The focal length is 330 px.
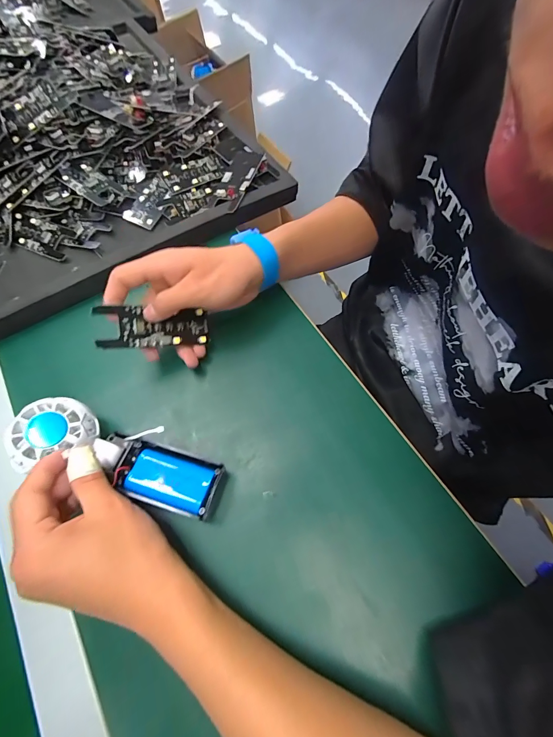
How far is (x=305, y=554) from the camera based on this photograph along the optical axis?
266 millimetres

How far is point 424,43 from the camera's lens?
0.870 feet

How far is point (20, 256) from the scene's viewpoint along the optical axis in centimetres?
38.6

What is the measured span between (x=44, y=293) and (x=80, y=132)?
21.7 centimetres

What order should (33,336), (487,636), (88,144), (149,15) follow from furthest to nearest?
1. (149,15)
2. (88,144)
3. (33,336)
4. (487,636)

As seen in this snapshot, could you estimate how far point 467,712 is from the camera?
18.9 centimetres

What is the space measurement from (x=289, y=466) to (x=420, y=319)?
0.250 m

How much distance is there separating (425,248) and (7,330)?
44.0 cm

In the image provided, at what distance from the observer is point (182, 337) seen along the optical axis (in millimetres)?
318

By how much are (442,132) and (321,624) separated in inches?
14.90

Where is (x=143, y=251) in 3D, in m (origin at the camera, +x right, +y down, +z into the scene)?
(-0.148, -0.131, 0.368)

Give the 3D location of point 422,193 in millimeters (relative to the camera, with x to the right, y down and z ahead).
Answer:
(135, -161, 305)

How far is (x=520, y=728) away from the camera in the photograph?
6.64 inches

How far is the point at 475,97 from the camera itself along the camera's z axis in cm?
22.0

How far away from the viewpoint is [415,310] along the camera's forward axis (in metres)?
0.419

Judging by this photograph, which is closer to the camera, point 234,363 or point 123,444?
point 123,444

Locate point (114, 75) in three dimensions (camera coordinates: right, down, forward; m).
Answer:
(-0.229, -0.413, 0.465)

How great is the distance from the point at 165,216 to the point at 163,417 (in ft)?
0.812

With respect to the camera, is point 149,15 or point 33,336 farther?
point 149,15

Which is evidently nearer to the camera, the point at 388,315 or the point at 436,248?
the point at 436,248

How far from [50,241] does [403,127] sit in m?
0.395

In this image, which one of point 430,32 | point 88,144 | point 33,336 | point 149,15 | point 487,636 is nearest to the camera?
point 487,636

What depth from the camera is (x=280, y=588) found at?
24.9cm
